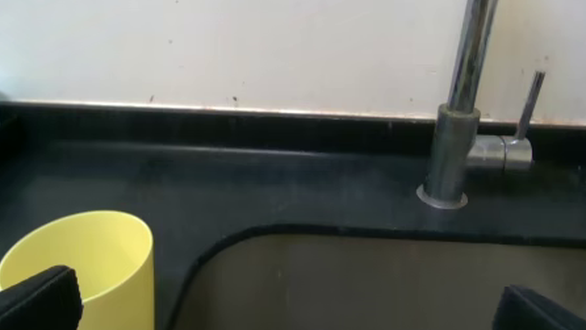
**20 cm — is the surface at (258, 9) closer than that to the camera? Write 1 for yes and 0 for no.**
0

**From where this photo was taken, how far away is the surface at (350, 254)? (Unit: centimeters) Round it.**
39 cm.

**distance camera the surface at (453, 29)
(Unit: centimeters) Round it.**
46 cm.

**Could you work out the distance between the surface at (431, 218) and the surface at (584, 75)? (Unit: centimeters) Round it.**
25 cm.

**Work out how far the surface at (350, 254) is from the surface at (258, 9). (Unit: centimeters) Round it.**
27 cm.

